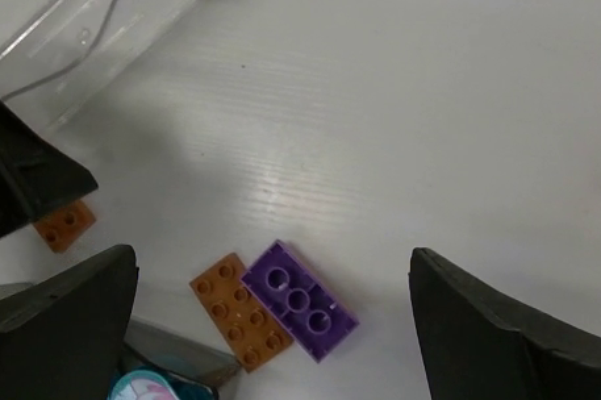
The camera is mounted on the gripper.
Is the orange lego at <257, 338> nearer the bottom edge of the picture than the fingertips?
Yep.
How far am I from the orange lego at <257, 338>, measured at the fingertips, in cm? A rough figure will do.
16 cm.
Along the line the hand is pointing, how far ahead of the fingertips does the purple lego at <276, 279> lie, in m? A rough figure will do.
0.07 m.
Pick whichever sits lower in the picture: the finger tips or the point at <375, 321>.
The point at <375, 321>.
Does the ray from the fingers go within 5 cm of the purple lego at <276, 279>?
Nope.
